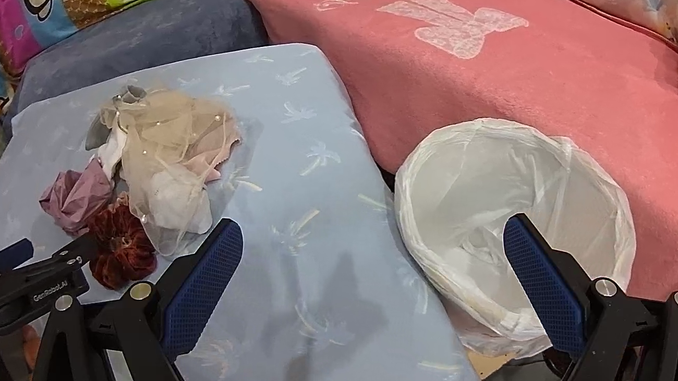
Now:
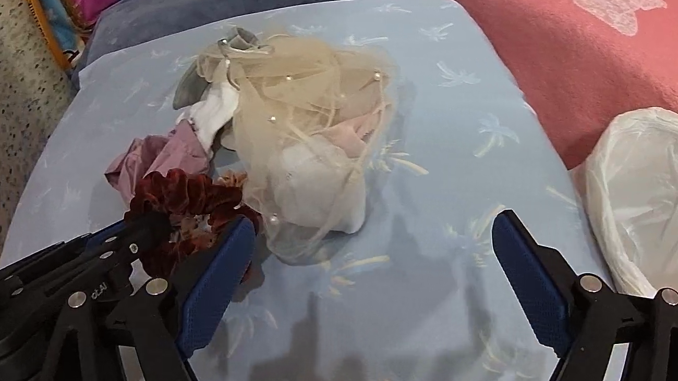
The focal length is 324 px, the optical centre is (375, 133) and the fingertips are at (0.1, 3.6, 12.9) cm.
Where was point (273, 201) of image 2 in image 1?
[149, 212]
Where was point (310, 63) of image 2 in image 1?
[173, 112]
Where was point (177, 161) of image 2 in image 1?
[89, 186]
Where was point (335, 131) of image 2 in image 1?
[193, 161]
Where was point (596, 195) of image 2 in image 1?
[398, 197]
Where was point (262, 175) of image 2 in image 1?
[140, 193]
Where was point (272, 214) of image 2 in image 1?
[150, 221]
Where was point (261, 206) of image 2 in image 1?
[143, 215]
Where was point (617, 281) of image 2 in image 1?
[419, 266]
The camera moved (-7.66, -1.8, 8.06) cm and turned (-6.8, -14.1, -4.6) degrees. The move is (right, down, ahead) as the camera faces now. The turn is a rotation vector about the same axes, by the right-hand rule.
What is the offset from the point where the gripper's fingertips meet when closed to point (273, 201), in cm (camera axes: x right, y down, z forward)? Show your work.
In image 1: (149, 212)
Lens distortion: too large to triangulate
Depth: about 18.7 cm
Right of the camera: about -6.2 cm
Down from the camera: about 4.2 cm
From the fingertips = (right, down, depth) - fingertips = (-6.2, 4.2, 18.7) - (0.1, 3.6, 12.9) = (-6.3, 0.6, 5.8) cm
Would closing now pinch that exact spot? no
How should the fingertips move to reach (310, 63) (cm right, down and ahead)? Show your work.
In image 1: (173, 112)
Lens distortion: too large to triangulate
Depth: about 22.3 cm
Right of the camera: about -4.6 cm
Down from the camera: about -4.9 cm
From the fingertips = (right, down, depth) - fingertips = (-4.6, -4.9, 22.3) - (0.1, 3.6, 12.9) = (-4.7, -8.5, 9.4) cm
Would closing now pinch that exact spot? no
